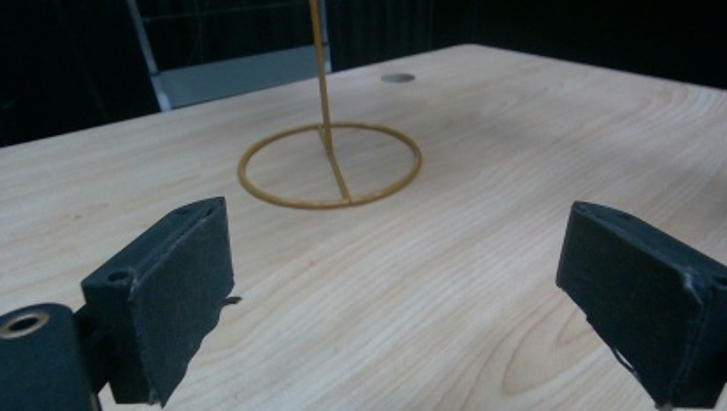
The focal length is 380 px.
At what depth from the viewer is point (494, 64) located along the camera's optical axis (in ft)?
1.937

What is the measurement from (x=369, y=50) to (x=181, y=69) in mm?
1253

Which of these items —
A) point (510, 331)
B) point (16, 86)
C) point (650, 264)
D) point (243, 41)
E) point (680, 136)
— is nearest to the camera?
point (650, 264)

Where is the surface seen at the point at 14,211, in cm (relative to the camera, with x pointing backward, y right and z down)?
(-28.8, -26.9, 0.5)

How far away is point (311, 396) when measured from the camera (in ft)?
0.513

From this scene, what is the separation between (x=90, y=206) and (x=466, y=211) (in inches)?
11.18

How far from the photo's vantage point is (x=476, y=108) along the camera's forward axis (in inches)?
17.05

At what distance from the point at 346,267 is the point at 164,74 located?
62.14 inches

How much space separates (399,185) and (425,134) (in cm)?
10.7

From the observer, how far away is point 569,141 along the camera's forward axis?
0.351m

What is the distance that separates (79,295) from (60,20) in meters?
1.385

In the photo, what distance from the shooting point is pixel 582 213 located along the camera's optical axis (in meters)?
0.087

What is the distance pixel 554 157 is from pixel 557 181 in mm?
43

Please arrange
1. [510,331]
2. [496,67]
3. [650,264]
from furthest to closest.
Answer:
[496,67], [510,331], [650,264]

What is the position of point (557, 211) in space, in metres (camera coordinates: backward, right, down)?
(-0.260, 0.132, 0.004)

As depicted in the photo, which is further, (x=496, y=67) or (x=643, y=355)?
(x=496, y=67)

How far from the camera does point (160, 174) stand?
1.074 ft

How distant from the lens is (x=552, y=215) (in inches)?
10.10

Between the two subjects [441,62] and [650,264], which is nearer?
[650,264]

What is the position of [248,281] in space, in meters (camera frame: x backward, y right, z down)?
(-0.214, -0.065, 0.043)

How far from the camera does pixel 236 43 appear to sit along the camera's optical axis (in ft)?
5.902

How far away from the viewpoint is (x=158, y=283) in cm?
6.6
